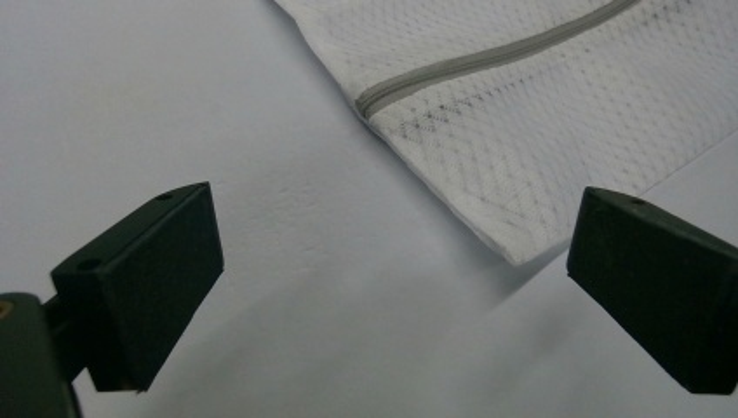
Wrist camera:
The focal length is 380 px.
Depth of the pale mat at (x=174, y=105) minus depth of the spot at (x=324, y=303) (mm)? A rough figure will do. Write numbers in words. Forty-two millimetres.
What depth would a depth sensor at the camera report for the spot at (x=228, y=93) (mm)? A rough figure will do. Write numbers in words. One hundred seventy-two millimetres.
Looking at this photo, what's the depth of the spot at (x=39, y=82) (mm)? A rough figure will do. Write numbers in words. One hundred seventy-one millimetres.
Is the spot at (x=167, y=44) or is the spot at (x=705, y=300) the farther one from the camera? The spot at (x=167, y=44).
please estimate depth for the spot at (x=563, y=208)
(Unit: mm) A rough figure will do. Write numbers in words. One hundred forty-five millimetres.
What's the camera depth reading for the spot at (x=87, y=331) (mm)? A rough figure will do. Write numbers in words. Sixty-one millimetres.
What distance separates the spot at (x=39, y=82) from the pale mat at (x=174, y=105) (mm)? A rough figure will do. Write numbers in words. Sixty-five millimetres.
Could you tell me how far apart the spot at (x=563, y=208) and the spot at (x=324, y=303) really are (mm)? A rough figure will do. Write numbers in words. Ninety-seven millimetres.
